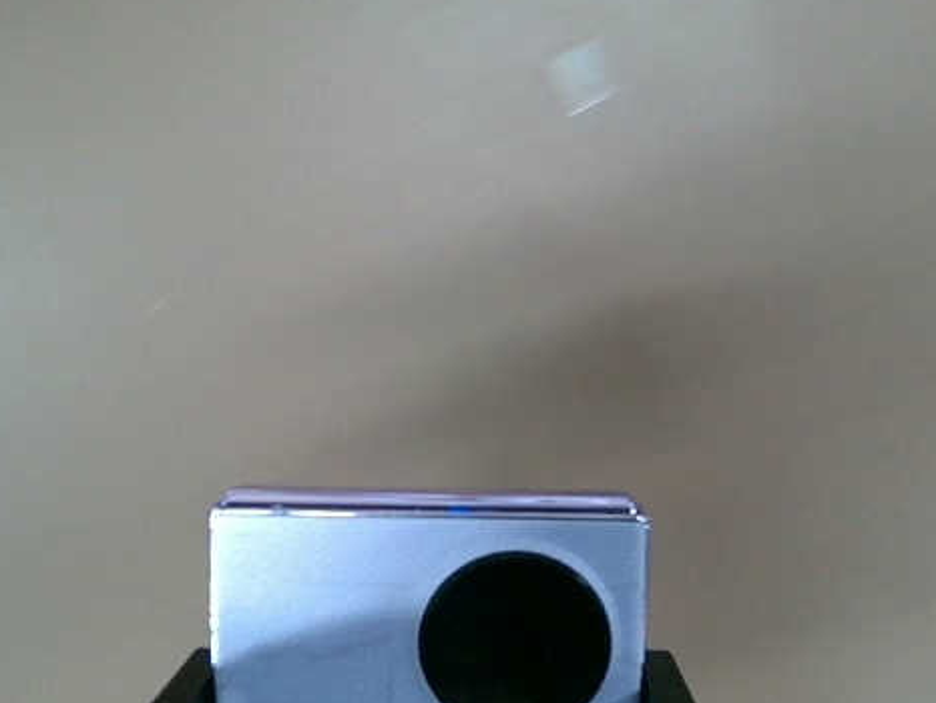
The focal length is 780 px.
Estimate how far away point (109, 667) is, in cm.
55.8
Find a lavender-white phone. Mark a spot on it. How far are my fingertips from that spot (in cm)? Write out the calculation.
Where the fingertips would meet: at (433, 676), depth ~ 16.4 cm
Lavender-white phone: at (428, 663), depth ~ 12.5 cm
Forward = object depth - fingertip depth = 12.5 - 16.4 = -3.9 cm
Right of the fingertips ~ 0.2 cm
Down from the fingertips ~ -1.7 cm
Distance = sqrt(forward**2 + right**2 + down**2) = sqrt((-3.9)**2 + 0.2**2 + (-1.7)**2) = 4.3 cm
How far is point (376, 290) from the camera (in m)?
0.450
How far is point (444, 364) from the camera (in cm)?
45.9
